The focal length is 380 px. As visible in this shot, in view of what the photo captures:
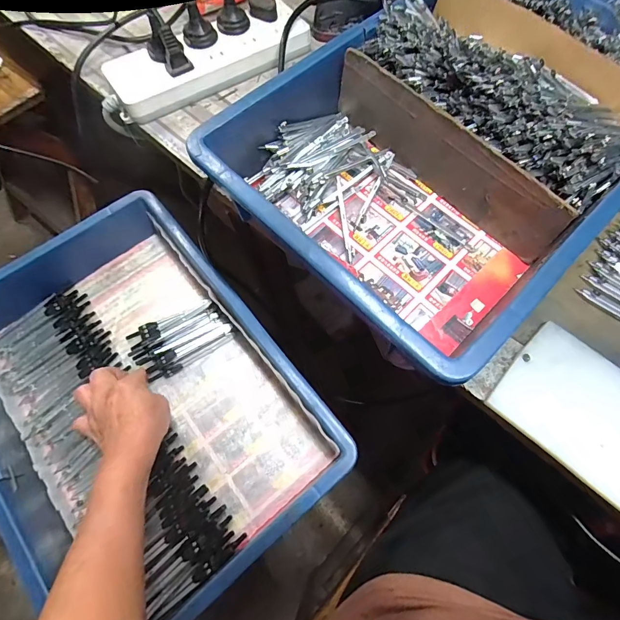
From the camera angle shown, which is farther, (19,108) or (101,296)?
(19,108)

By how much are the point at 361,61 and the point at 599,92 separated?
0.22 m

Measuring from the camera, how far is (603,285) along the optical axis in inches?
12.45

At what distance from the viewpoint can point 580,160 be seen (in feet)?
0.95

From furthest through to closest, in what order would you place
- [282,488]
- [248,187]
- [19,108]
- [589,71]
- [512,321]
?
[19,108], [282,488], [589,71], [248,187], [512,321]

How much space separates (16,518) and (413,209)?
1.541 ft

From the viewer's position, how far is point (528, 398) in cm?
28.7

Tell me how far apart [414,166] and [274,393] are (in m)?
0.30

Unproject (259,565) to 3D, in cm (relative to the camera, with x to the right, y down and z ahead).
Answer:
(-9.7, 52.0, 82.0)

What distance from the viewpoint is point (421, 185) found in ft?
1.22

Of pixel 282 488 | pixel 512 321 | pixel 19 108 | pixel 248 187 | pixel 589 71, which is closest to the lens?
pixel 512 321

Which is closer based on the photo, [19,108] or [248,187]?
[248,187]

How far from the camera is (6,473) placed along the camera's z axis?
408 mm

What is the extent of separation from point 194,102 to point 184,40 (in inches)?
2.54

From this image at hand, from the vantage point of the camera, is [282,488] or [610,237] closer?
[610,237]

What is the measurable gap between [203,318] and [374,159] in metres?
0.30

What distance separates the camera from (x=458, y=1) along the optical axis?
0.37 metres

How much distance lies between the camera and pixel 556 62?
0.34 m

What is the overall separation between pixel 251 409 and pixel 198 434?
0.216ft

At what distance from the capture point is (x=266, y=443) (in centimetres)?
45.4

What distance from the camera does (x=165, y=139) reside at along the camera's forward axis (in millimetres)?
415

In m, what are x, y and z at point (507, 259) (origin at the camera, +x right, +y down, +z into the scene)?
(0.184, -0.047, 0.336)

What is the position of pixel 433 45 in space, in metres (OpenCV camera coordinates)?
(0.114, -0.243, 0.332)
